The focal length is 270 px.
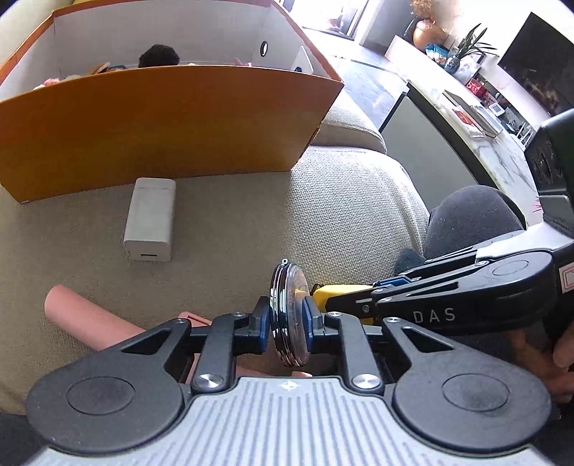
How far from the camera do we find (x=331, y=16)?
2055mm

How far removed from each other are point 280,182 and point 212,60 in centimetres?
20.8

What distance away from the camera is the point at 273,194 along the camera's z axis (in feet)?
0.779

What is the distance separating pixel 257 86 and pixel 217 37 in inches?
7.58

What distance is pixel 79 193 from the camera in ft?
0.584

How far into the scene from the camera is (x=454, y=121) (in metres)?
0.561

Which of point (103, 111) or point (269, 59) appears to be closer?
point (103, 111)

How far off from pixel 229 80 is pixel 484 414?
0.192 m

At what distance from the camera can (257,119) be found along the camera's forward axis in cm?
18.1

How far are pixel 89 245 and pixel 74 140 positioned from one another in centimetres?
8.1

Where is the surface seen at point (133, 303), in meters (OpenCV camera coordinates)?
(-0.107, 0.043, 0.157)

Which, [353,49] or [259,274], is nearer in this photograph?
[259,274]

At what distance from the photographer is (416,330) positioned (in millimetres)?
84

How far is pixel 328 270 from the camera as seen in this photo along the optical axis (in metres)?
0.219

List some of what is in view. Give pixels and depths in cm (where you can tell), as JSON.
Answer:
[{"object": "pink tube", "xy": [83, 312]}, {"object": "white block-shaped charger", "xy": [151, 219], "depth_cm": 16.5}, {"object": "open orange box", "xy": [161, 122], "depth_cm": 15.3}]

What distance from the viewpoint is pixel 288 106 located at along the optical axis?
6.98 inches

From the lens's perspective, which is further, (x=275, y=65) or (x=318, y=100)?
(x=275, y=65)

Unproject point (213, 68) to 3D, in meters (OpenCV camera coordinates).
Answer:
(-0.045, -0.100, 0.129)
